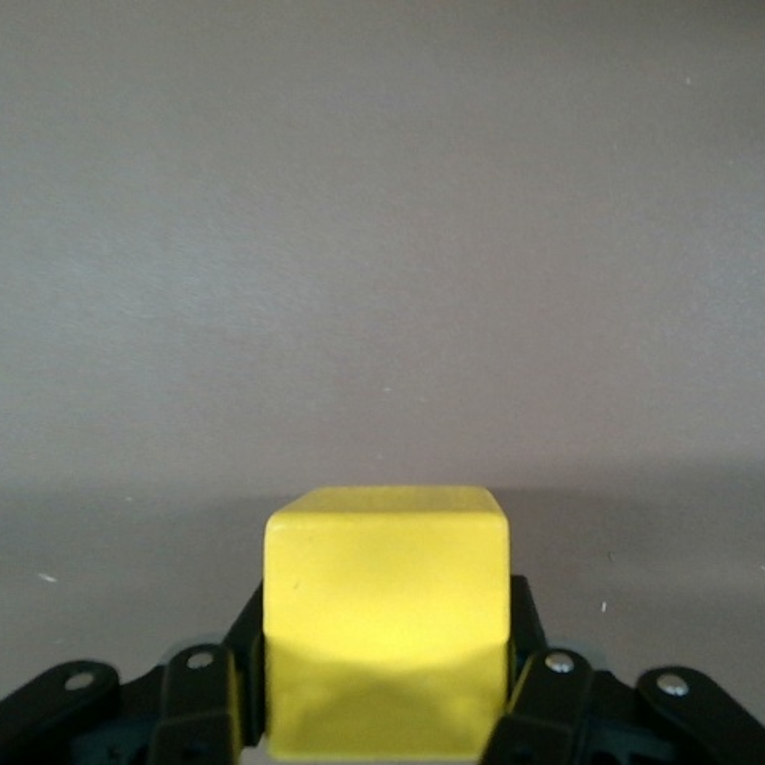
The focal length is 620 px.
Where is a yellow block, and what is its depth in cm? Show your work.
Pixel: (384, 612)
Endpoints: (263, 623), (509, 623)
Size in pixels = 509 - 263 = 246 px
Physical size ~ 4.7 cm
Distance from the camera = focal length * physical size / size in pixels = 620 * 4.7 / 246 = 11.8 cm
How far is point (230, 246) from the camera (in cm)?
21.6
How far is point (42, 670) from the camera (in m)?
0.224
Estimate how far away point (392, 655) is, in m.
0.117
